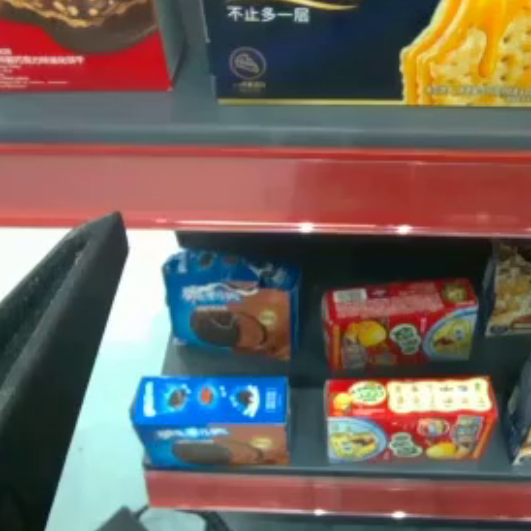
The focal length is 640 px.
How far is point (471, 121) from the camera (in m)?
0.283
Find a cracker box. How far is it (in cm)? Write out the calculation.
Location: (396, 417)
Edges: (328, 422), (497, 417)
Size in the image = sqrt((497 - 328)^2 + (422 - 417)^2) = 169 px
Physical size: about 14.3 cm
Depth = focal length * physical size / size in the image = 640 * 14.3 / 169 = 54.2 cm
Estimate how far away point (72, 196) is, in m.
0.291
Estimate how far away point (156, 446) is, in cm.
54.5
